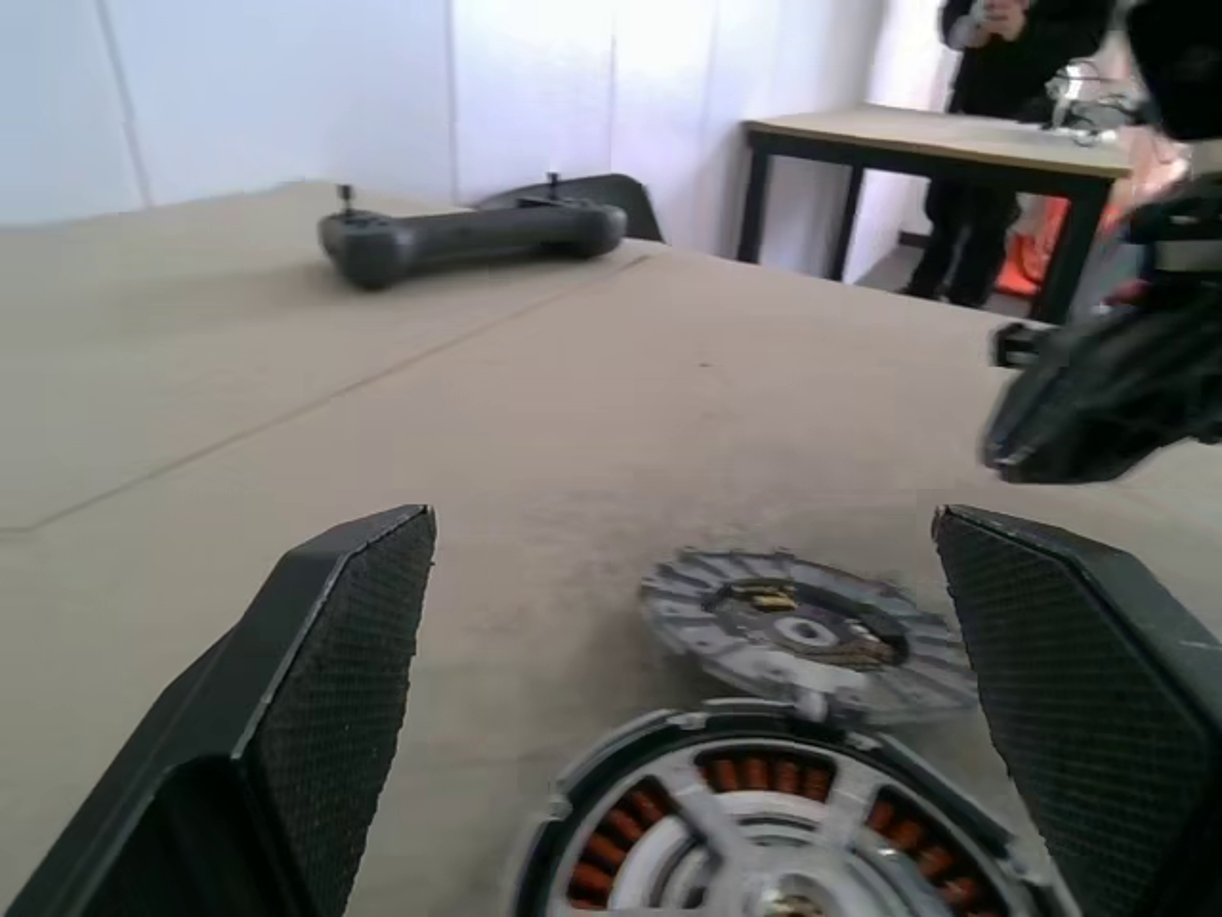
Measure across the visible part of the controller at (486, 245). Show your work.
Physical size ~ 19.9 cm
Edge pixels: (319, 235), (606, 253)
Apparent size = sqrt((606 - 319)**2 + (253 - 235)**2) = 288 px
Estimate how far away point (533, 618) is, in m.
0.212
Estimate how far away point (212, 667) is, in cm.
6.3
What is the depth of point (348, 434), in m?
0.295
